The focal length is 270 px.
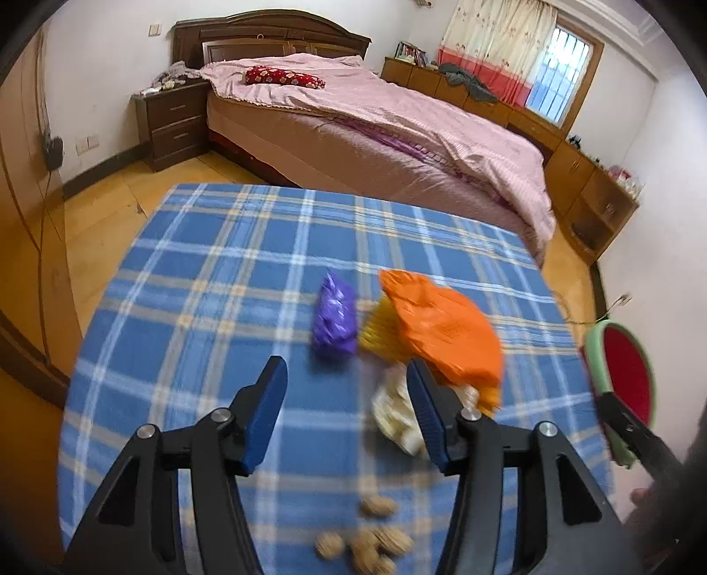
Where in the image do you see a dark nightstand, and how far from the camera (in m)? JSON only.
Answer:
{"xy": [172, 124], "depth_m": 1.107}

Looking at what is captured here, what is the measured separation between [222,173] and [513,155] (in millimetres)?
1563

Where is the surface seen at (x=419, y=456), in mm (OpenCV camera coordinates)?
(50, 119, 167)

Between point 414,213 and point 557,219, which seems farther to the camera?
point 557,219

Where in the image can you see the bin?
(623, 376)

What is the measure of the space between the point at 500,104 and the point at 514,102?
0.904 ft

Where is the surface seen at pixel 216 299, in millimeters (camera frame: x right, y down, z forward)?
(-116, 6, 216)

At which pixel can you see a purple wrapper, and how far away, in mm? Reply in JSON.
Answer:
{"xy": [335, 316], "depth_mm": 200}

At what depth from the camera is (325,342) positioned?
0.19m

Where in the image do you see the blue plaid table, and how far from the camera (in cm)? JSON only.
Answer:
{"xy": [212, 283], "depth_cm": 22.5}

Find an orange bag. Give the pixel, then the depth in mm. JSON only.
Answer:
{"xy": [442, 327], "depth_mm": 181}

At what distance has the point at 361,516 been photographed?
0.438ft

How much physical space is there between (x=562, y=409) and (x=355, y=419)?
23.2 centimetres

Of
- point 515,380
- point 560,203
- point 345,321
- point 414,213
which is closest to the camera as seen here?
point 345,321

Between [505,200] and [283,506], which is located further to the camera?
[505,200]

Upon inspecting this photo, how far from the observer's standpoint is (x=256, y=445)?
7.1 centimetres

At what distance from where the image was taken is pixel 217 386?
171 millimetres

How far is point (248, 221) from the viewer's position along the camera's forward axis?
0.937 feet

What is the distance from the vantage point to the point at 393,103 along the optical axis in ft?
3.87

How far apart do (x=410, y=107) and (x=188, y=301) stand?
1522 millimetres

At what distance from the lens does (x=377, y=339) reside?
0.692ft

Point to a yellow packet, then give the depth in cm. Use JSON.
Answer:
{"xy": [380, 330], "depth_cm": 21.6}

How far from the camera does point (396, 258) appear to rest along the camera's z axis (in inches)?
11.65
